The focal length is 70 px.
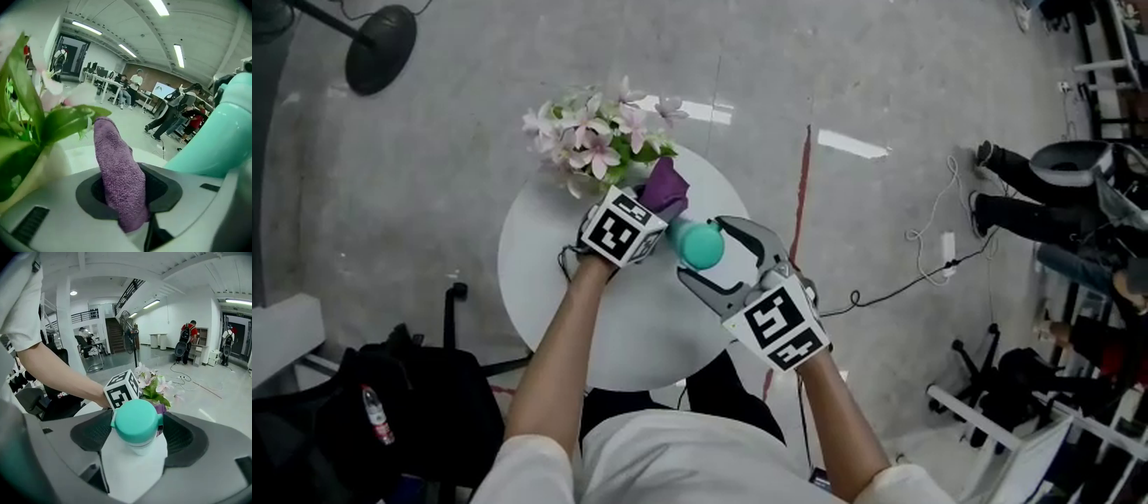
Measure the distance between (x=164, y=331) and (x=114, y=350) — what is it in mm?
2743

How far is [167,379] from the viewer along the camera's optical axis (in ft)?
5.193

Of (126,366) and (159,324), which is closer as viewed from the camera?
(126,366)

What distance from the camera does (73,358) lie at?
4.995ft

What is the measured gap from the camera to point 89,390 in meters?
0.208

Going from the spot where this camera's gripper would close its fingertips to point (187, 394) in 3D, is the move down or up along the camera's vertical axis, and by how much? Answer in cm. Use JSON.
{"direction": "down", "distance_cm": 27.1}

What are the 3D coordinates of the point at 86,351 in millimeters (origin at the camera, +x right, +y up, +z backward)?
(-1049, 672, -1817)

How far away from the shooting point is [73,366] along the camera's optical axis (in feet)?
5.163

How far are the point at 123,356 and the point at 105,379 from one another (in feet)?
4.409

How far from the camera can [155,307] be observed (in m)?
2.920

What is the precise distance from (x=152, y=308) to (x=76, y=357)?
4.637 meters

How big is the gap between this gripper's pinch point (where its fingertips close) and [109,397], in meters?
0.094

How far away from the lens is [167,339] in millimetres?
3028

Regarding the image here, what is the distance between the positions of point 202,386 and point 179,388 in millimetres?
565

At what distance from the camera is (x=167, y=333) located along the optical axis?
113.61 inches

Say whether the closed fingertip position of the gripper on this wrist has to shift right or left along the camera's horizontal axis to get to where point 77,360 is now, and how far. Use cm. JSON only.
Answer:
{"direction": "left", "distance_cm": 114.6}

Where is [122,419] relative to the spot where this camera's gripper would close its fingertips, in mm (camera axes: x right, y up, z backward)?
(-15, 0, 26)

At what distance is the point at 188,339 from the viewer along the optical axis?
1710mm

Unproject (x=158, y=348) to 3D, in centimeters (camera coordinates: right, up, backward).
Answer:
(162.8, 151.5, -343.1)

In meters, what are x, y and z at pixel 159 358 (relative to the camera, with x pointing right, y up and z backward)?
(1.094, 0.657, -2.229)

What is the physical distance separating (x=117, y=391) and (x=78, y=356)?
6.179 ft

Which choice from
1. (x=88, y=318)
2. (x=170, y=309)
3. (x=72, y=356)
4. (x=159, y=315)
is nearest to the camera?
(x=72, y=356)

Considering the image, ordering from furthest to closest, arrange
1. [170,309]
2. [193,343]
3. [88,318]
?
[88,318]
[170,309]
[193,343]

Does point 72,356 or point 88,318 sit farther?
point 88,318

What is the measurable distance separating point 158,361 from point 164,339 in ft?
5.142

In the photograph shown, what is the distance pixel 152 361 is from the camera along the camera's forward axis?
2.211m

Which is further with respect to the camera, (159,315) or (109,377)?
(159,315)
